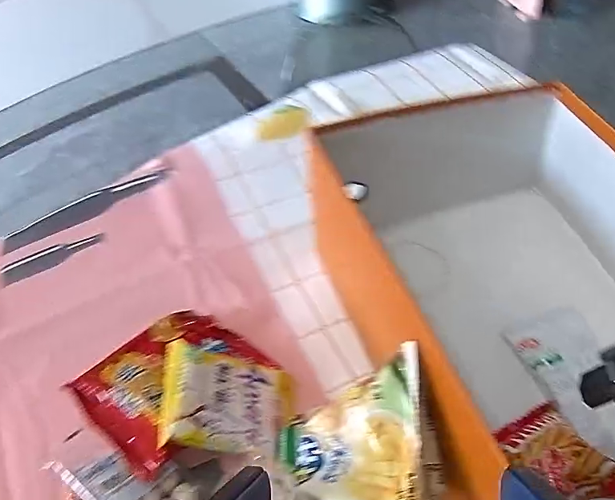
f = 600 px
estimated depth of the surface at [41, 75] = 150.2 cm.
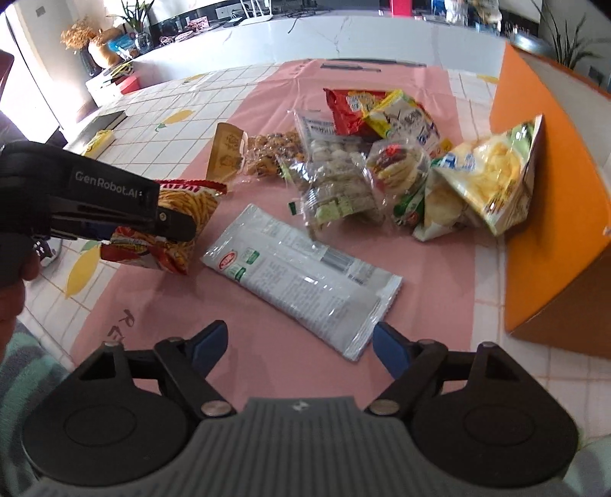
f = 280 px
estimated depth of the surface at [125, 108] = 46.8 cm.
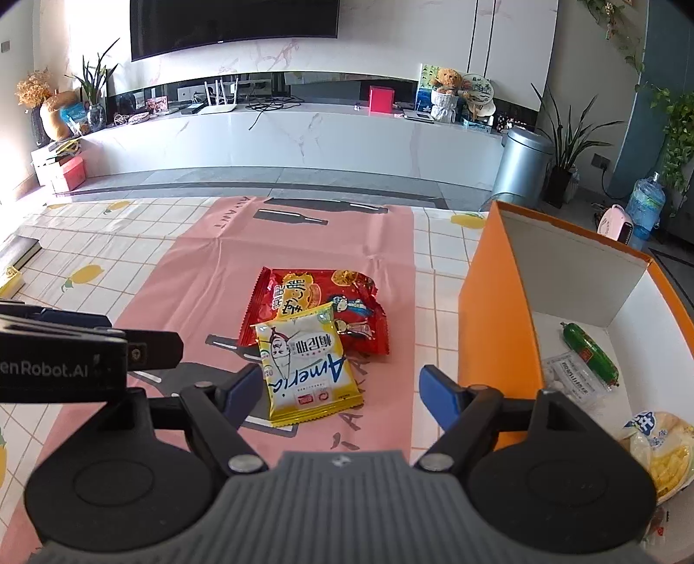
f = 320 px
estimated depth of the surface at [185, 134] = 142.1 cm.
